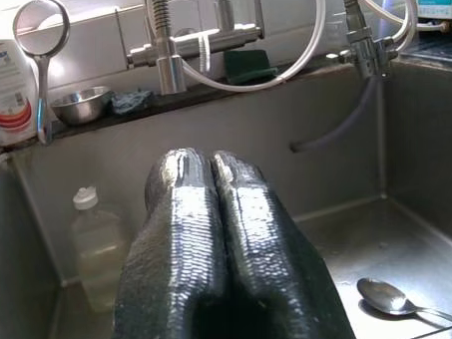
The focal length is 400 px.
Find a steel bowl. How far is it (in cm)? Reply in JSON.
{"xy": [80, 107], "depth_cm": 51.9}
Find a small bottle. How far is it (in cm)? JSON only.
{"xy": [98, 228], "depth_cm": 49.7}
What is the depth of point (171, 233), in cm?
6.3
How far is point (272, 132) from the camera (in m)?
0.571
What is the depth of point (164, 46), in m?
0.348
